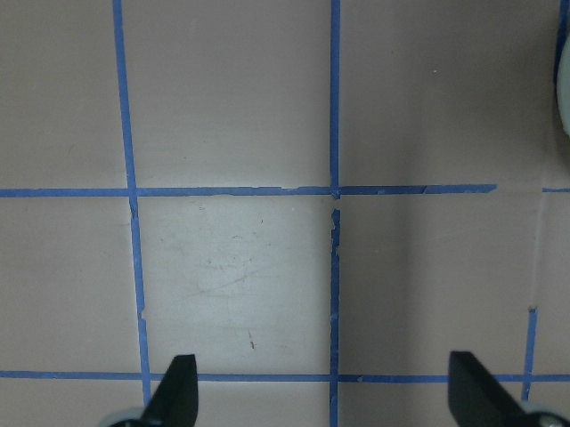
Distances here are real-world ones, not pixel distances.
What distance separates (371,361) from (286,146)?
259 mm

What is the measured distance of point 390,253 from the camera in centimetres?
44.8

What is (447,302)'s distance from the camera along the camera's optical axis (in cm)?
45.5

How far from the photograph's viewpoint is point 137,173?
0.44 m

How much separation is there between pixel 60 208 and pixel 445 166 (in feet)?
1.35

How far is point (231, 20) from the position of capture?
1.351ft

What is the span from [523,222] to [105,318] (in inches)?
18.42

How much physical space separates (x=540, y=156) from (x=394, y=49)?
184 millimetres

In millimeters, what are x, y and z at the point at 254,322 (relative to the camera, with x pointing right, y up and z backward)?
(-43, -123, -466)

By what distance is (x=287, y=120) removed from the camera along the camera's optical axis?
42.7 cm

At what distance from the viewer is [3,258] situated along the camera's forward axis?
46.1cm

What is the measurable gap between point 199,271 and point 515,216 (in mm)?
341

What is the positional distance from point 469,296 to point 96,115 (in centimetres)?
44.1

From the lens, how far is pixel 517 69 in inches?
16.21

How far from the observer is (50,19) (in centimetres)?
41.5

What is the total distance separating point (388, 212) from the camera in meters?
0.44

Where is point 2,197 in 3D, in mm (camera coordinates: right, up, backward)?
(-314, 17, -449)

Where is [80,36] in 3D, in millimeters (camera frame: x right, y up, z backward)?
(-213, 178, -417)
